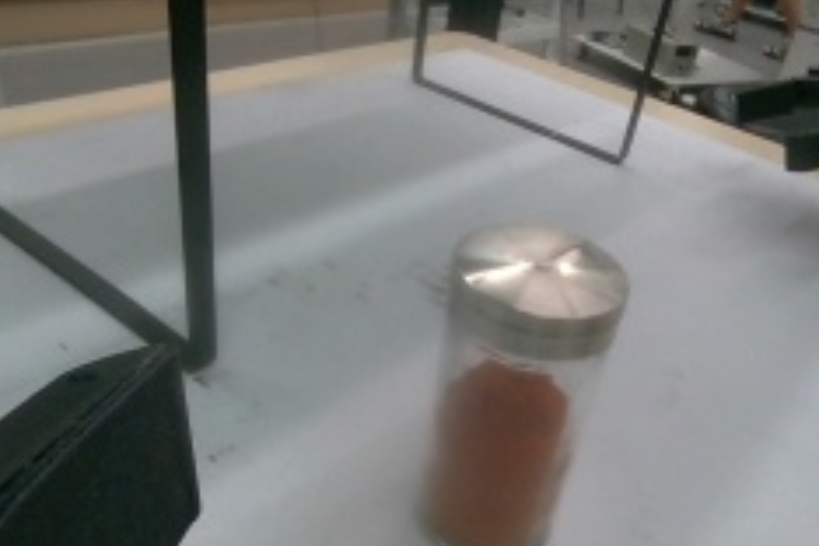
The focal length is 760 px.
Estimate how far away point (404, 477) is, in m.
0.273
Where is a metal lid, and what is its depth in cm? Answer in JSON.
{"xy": [537, 281], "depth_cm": 20.0}
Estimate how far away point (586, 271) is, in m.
0.209
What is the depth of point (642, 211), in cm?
49.7
